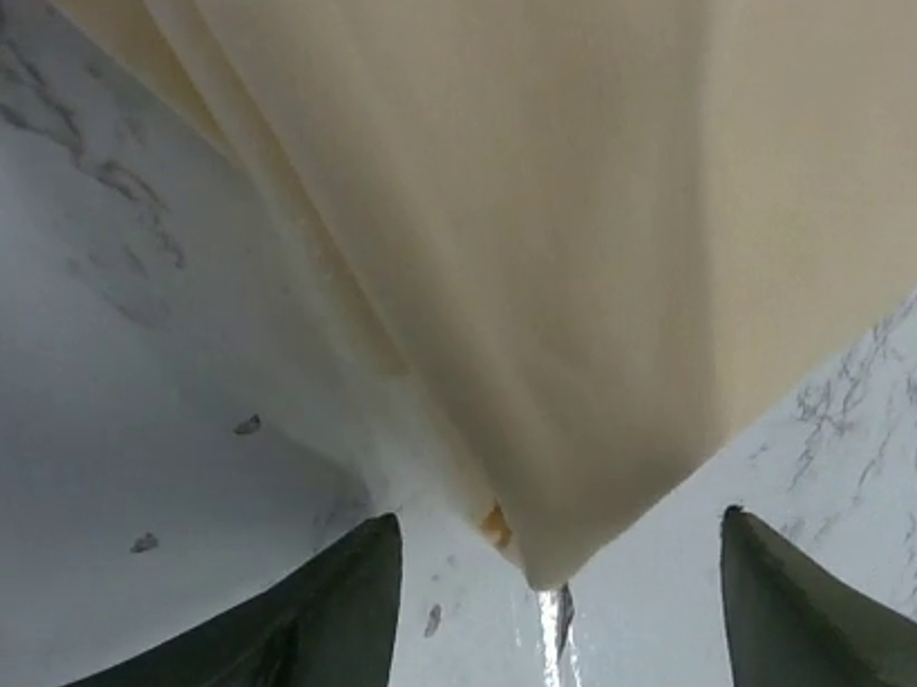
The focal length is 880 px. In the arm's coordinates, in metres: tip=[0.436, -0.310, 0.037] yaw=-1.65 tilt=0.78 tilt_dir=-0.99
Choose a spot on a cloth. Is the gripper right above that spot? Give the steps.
Cloth: pixel (607, 153)
Spot straight below the gripper: (557, 536)
Gap right in the image: about 0.005 m
Gap up in the image: about 0.063 m
Image right, in the arm's axes = (cos(yaw), sin(yaw)) = (cos(-1.65), sin(-1.65)) = (-0.079, -0.997)
Image up, in the arm's axes = (-sin(yaw), cos(yaw)) = (0.997, -0.079)
Move = gap right * image right + gap up * image up = 0.005 * (-0.079, -0.997) + 0.063 * (0.997, -0.079) = (0.062, -0.010) m
New position = tip + move = (0.436, -0.310) + (0.062, -0.010) = (0.498, -0.320) m
Distance to move = sqrt(0.062^2 + (-0.010)^2) = 0.063 m
Lined up (within 0.02 m)? 0.063 >= 0.02, so no
